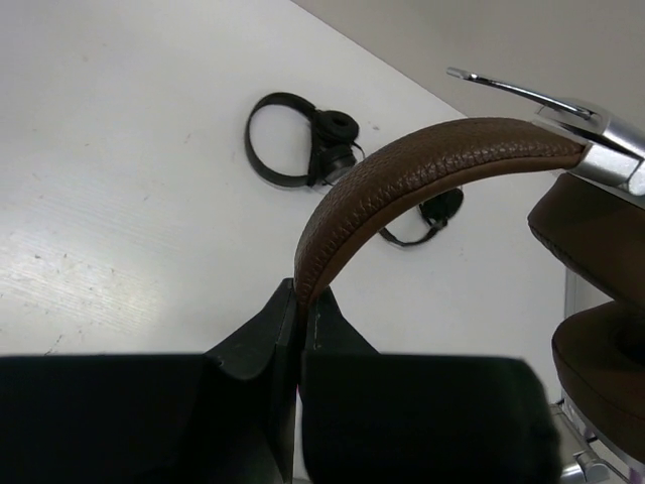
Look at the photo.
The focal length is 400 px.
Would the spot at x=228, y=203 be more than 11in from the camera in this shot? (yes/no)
Yes.
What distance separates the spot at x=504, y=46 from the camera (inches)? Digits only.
24.9
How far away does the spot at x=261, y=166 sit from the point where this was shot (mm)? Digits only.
544
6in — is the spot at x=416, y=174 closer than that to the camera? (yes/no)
Yes.
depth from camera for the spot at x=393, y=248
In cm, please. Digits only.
64.7
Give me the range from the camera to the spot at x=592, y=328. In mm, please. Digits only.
155
